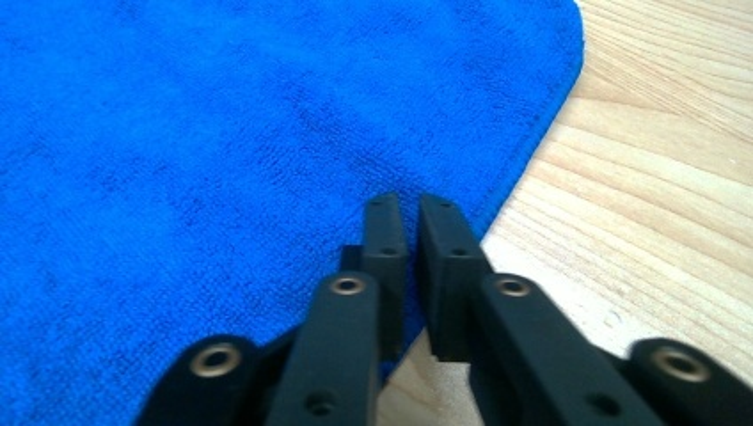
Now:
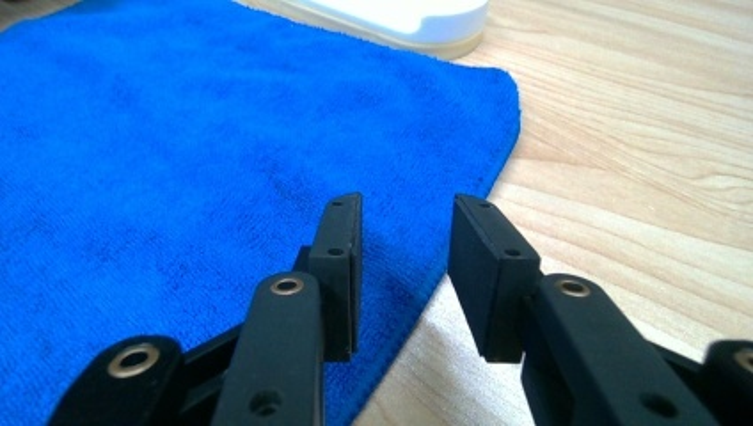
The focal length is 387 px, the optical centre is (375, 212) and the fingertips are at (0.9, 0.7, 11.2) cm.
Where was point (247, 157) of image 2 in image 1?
[269, 82]
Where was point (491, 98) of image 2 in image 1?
[550, 25]
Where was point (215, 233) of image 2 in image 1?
[233, 166]
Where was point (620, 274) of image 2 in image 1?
[692, 234]
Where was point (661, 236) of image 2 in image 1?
[742, 194]
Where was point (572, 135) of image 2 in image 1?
[641, 74]
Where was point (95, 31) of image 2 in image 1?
out of view
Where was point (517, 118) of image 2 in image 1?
[581, 49]
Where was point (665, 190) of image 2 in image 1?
[748, 141]
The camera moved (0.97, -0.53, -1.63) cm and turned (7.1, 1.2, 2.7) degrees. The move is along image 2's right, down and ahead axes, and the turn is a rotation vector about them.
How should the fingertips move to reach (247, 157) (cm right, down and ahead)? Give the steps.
In image 1: (269, 82)
Lens distortion: small
Corrected for the turn = (269, 82) rotated by (-7.1, -1.2, -2.7) degrees = (259, 138)
Shift in y = 138 - 157 = -19 px
Pixels from centre = 138 - 212 = -74 px
Depth = (focal length × move down - pixels from centre × move ahead) / shift = (387 × (-0.53) - (-74) × (-1.63)) / (-19) = (-205.11 - 120.62) / (-19) = -325.73 / (-19) = 17.1 cm
Right of the camera = (x - centre x) × depth / focal length = (247 - 375) × 17.1 / 387 = -5.7 cm
Down from the camera = (y - centre y) × depth / focal length = (157 - 212) × 17.1 / 387 = -2.4 cm
Offset = (right, down, depth) - fingertips = (-5.7, -2.4, 17.1) - (0.9, 0.7, 11.2) = (-6.6, -3.1, 5.9) cm
Between the fingers? no
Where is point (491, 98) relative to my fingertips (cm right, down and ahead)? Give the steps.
In image 1: (550, 25)
Lens distortion: small
Corrected for the turn = (550, 25) rotated by (-7.1, -1.2, -2.7) degrees = (524, 75)
Shift in x = 524 - 491 = 33 px
Pixels from centre = 524 - 375 = 149 px
Depth = (focal length × move right - pixels from centre × move ahead) / shift = (387 × 0.97 - 149 × (-1.63)) / 33 = (375.39 - (-242.87)) / 33 = 618.26 / 33 = 18.7 cm
Right of the camera = (x - centre x) × depth / focal length = (491 - 375) × 18.7 / 387 = 5.6 cm
Down from the camera = (y - centre y) × depth / focal length = (98 - 212) × 18.7 / 387 = -5.5 cm
Offset = (right, down, depth) - fingertips = (5.6, -5.5, 18.7) - (0.9, 0.7, 11.2) = (4.7, -6.2, 7.5) cm
Between the fingers? no
